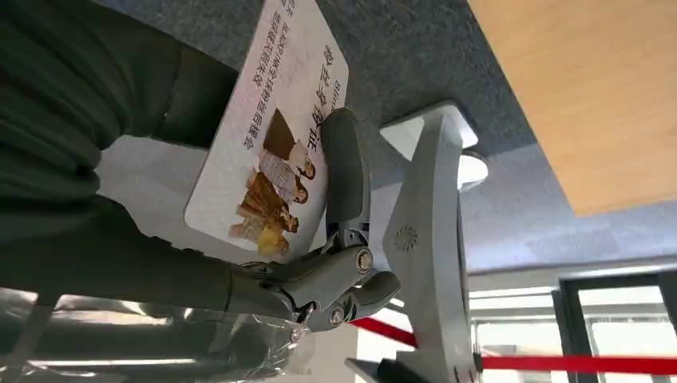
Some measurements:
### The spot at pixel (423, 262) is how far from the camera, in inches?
39.9 inches.

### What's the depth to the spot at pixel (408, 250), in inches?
41.9 inches.

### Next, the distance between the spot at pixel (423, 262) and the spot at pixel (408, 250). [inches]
2.7 inches.

